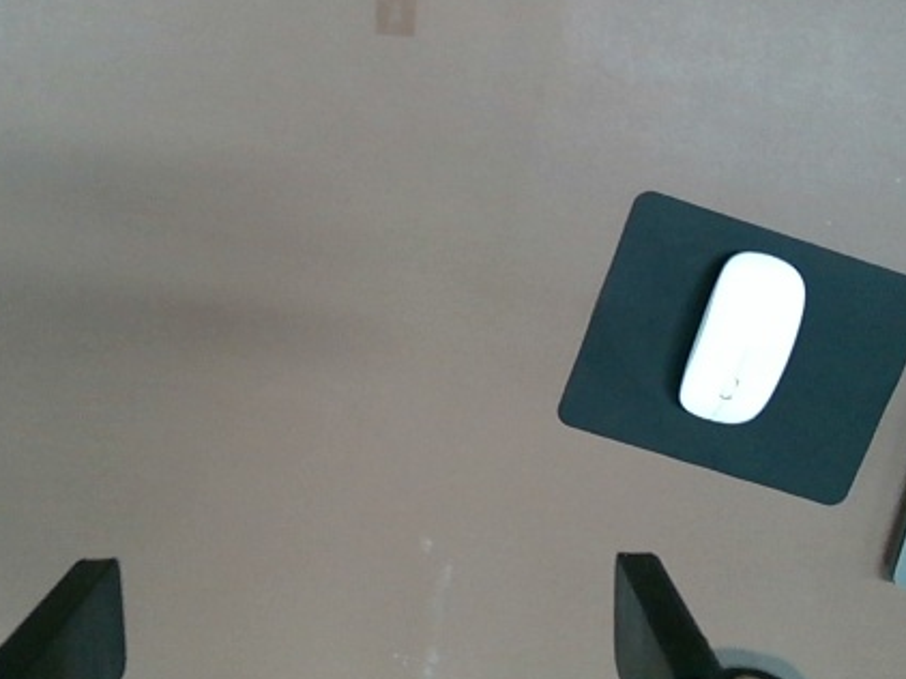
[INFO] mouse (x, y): x=743, y=338
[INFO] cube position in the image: Not in this picture
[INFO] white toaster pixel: Not in this picture
